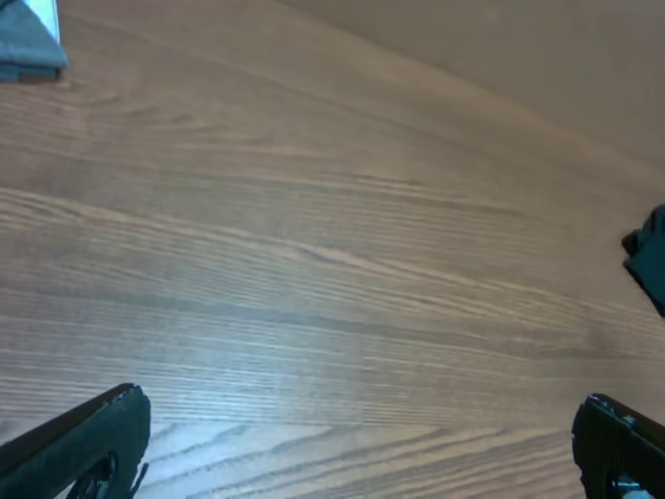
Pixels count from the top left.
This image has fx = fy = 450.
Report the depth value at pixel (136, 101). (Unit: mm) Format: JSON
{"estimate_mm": 429}
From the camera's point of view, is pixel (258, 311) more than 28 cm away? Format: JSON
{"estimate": true}
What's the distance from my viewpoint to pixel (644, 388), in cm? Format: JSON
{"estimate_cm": 53.3}
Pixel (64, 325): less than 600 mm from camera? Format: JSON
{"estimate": true}
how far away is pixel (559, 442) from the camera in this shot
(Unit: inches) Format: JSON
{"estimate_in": 17.3}
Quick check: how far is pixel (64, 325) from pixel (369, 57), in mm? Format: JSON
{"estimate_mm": 506}
